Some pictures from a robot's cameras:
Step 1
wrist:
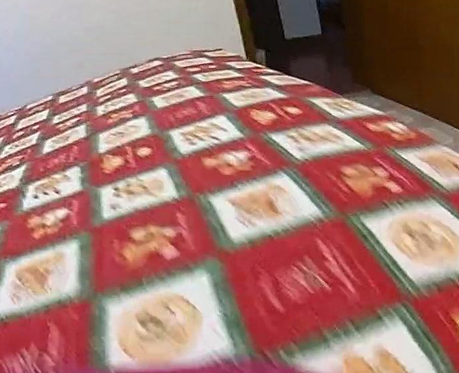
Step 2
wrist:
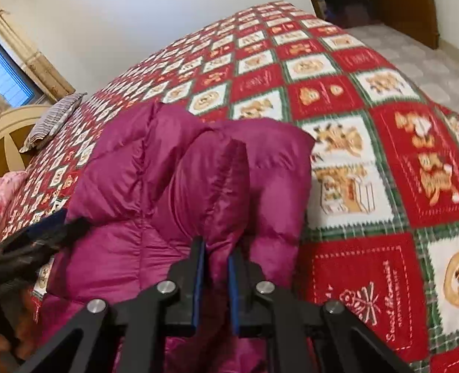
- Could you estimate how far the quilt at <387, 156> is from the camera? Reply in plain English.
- Around 173mm.
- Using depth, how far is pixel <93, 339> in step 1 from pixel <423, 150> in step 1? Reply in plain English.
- It comes to 348mm.
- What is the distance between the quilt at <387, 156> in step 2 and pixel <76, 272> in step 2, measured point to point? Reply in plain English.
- I'd say 273mm.
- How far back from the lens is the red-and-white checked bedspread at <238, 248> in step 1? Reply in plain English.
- Somewhere near 290mm.
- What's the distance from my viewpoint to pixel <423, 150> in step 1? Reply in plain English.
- Close to 387mm.
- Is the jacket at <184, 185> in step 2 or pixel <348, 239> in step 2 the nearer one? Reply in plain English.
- The jacket at <184, 185> in step 2 is closest.
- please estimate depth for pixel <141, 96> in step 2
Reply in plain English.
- Pixel <141, 96> in step 2 sits about 599mm away.
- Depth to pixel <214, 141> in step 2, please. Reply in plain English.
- 118mm, roughly.
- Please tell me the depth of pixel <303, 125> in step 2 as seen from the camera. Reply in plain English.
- Close to 244mm.
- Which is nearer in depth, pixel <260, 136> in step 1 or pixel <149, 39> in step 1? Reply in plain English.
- That's pixel <260, 136> in step 1.
